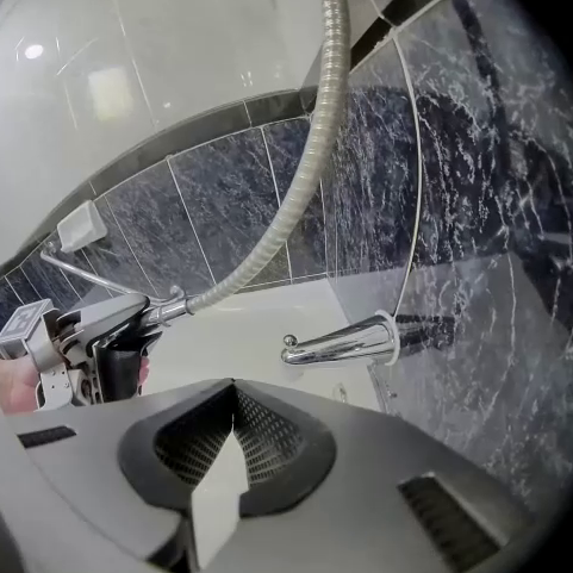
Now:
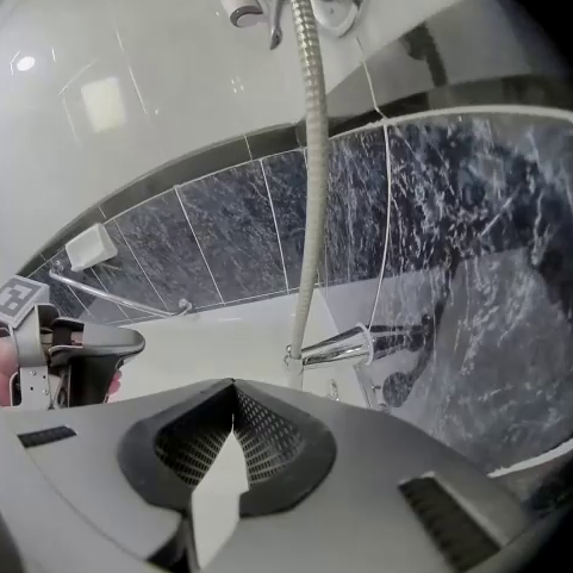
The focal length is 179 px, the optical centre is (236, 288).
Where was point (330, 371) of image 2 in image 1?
[339, 370]
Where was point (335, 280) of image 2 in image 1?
[346, 266]
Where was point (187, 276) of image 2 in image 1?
[179, 259]
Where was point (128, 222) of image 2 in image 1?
[118, 198]
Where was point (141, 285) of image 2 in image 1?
[131, 269]
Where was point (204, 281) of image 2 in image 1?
[197, 265]
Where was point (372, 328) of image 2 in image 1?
[397, 314]
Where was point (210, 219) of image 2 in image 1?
[204, 193]
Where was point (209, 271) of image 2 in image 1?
[202, 253]
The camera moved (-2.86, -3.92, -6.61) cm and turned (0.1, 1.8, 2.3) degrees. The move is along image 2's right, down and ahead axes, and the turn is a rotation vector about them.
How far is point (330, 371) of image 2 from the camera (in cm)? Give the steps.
Same point in image 1: (339, 370)
Lens distortion: too large to triangulate
Depth ≈ 40.2 cm
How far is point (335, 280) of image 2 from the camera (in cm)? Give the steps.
Same point in image 1: (346, 266)
Lens distortion: too large to triangulate
Depth ≈ 39.3 cm
